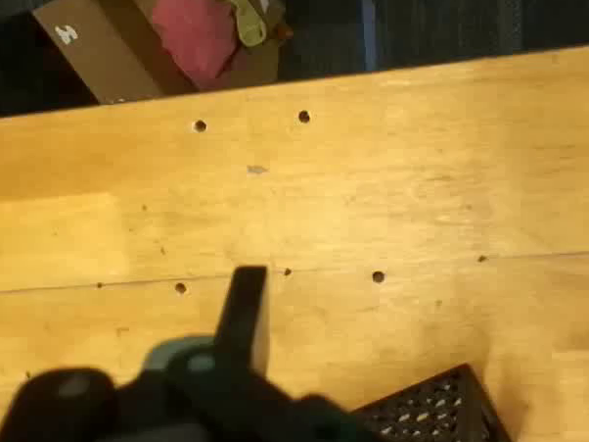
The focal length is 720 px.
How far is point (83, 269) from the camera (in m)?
0.58
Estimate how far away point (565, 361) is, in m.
0.53
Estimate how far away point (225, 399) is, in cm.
10.5
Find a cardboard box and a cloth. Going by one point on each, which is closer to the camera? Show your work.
Cardboard box: at (96, 23), depth ≈ 125.3 cm
Cloth: at (192, 18), depth ≈ 140.9 cm
Depths: 125.3 < 140.9
Closer: cardboard box
